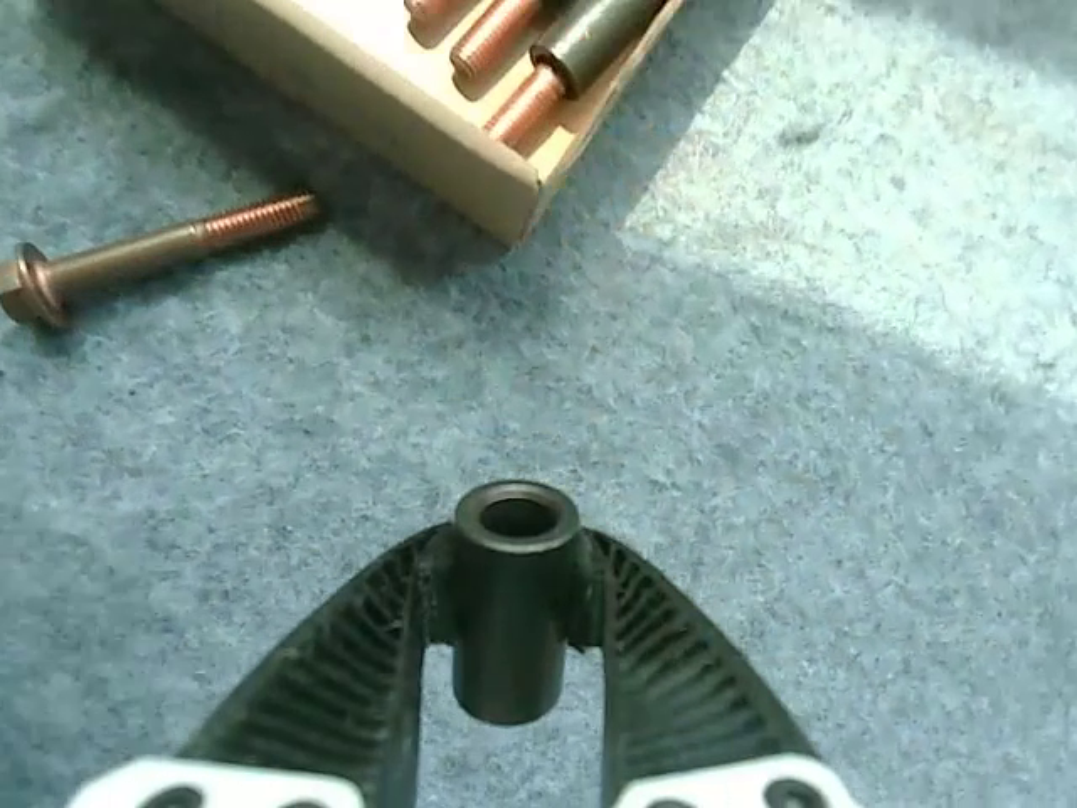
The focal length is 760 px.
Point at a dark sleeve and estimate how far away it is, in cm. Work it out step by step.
Position in the image: (509, 608)
Endpoints: (511, 481), (519, 722)
Size in the image = sqrt((519 - 511)^2 + (722 - 481)^2) = 241 px
Actual size ≈ 3.7 cm
Depth = focal length * actual size / size in the image = 760 * 3.7 / 241 = 11.7 cm
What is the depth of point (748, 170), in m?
0.215
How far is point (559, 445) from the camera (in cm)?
20.6
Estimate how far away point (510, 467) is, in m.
0.204
